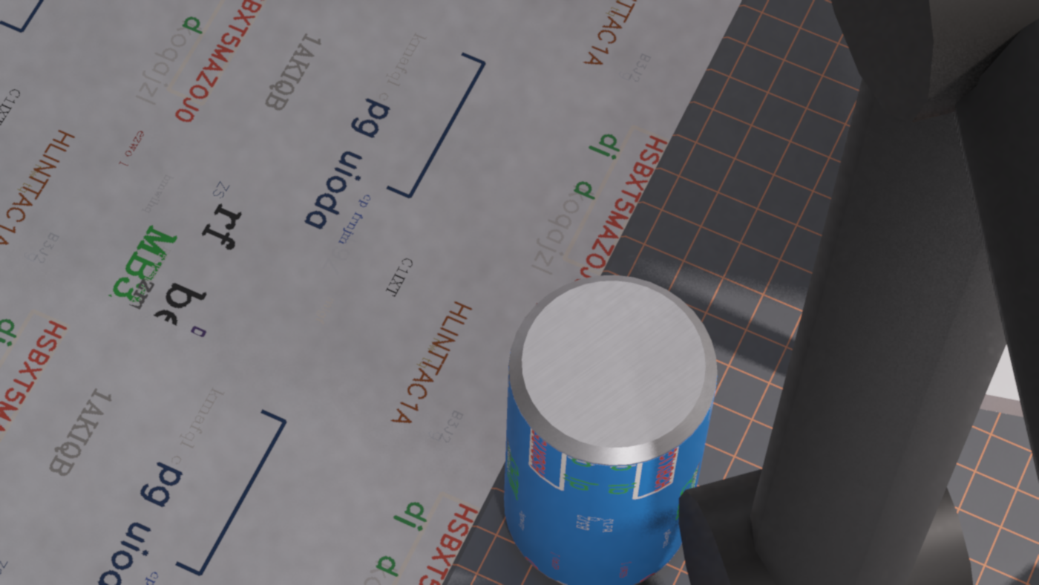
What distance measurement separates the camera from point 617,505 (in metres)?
0.90

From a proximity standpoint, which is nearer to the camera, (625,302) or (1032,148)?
(1032,148)

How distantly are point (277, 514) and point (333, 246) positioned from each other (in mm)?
188

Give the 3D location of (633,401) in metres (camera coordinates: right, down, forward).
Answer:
(0.036, 0.034, 0.877)

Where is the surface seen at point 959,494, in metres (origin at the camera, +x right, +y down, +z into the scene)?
(0.156, 0.072, 0.997)

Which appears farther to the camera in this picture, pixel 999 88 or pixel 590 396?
pixel 590 396

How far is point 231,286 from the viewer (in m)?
1.79

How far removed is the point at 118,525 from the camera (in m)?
1.72

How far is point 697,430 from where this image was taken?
34.67 inches

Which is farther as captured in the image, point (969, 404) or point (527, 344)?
point (527, 344)

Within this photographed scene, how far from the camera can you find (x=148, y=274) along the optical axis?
1794 mm

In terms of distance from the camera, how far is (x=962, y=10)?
0.49 metres

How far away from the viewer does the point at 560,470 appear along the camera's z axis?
0.89 metres

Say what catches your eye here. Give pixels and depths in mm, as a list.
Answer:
- can (605, 428): 873 mm

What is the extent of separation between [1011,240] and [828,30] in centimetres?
59.1

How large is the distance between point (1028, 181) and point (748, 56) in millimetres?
586

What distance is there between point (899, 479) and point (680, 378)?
0.590ft

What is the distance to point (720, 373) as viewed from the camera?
3.335 ft
